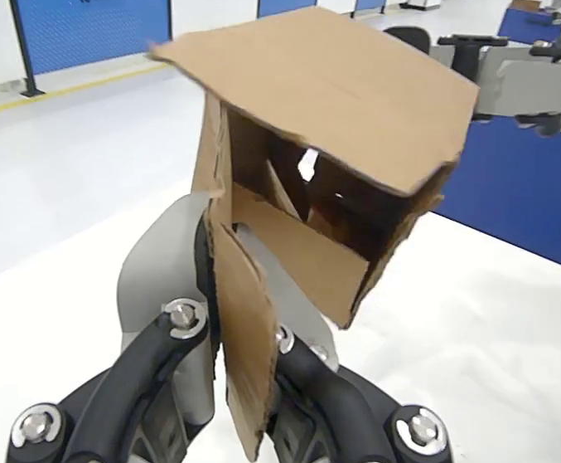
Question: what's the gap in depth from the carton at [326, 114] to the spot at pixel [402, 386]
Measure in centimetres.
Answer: 31.3

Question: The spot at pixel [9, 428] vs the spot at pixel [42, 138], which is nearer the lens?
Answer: spot at pixel [9, 428]

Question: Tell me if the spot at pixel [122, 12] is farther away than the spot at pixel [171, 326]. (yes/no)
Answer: yes

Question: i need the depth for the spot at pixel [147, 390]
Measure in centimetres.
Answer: 7.5

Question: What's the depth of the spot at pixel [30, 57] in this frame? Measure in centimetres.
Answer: 244.4

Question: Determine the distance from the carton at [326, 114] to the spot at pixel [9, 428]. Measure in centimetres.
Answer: 37.5

